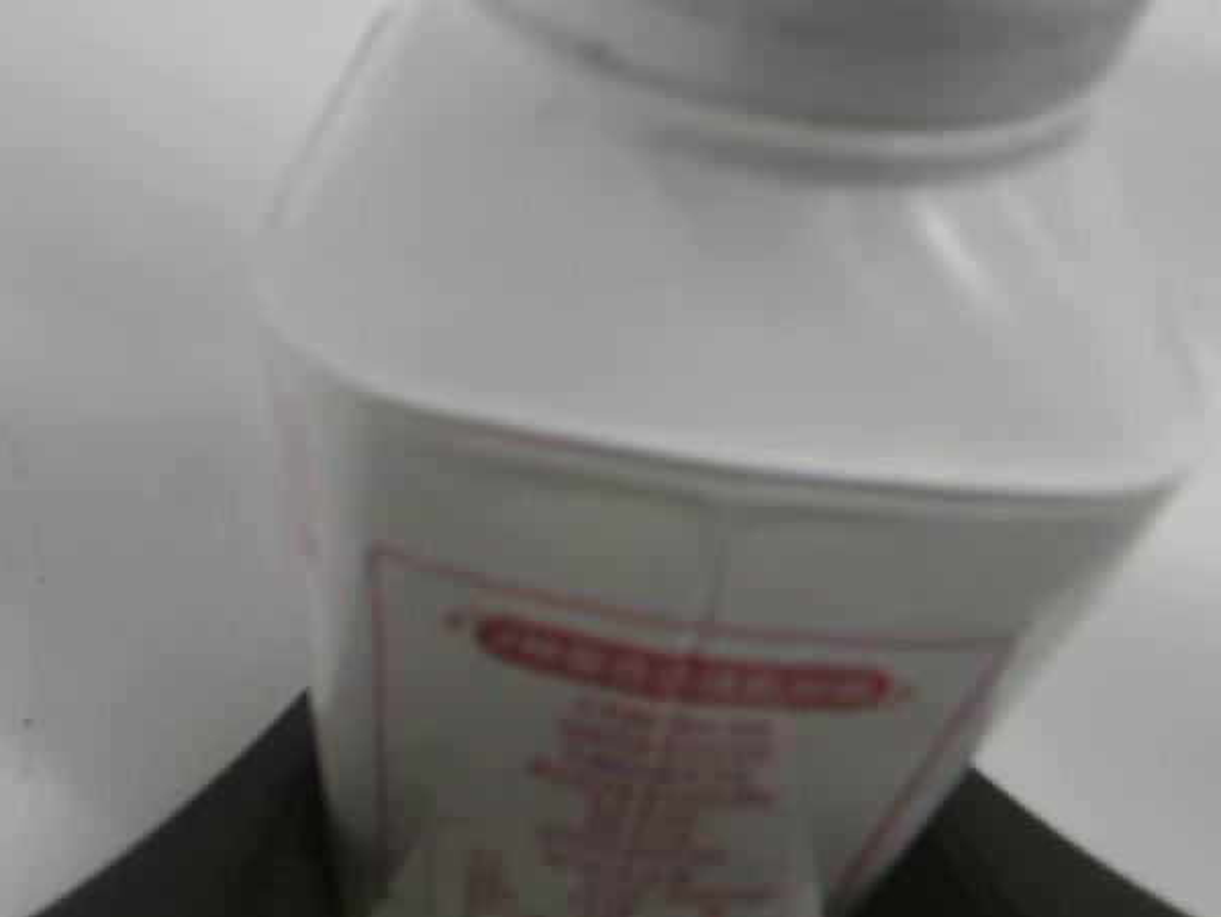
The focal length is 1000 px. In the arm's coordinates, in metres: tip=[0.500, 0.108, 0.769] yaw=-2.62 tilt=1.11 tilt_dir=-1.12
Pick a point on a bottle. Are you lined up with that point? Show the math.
Bottle: at (850, 389)
Going straight down, the gripper lands at: (577, 789)
Error right in the picture ≈ 0.050 m
Error up in the picture ≈ 0.079 m
Picture right, in the arm's axes = (cos(yaw), sin(yaw)) = (cos(-2.62), sin(-2.62)) = (-0.867, -0.498)
Picture up, in the arm's axes = (-sin(yaw), cos(yaw)) = (0.498, -0.867)
Move = error right * picture right + error up * picture up = 0.050 * (-0.867, -0.498) + 0.079 * (0.498, -0.867) = (-0.004, -0.093) m
Target = tip + move = (0.500, 0.108) + (-0.004, -0.093) = (0.496, 0.015) m
Distance to move = sqrt((-0.004)^2 + (-0.093)^2) = 0.093 m
Lined up (within 0.02 m)? 0.093 >= 0.02, so no
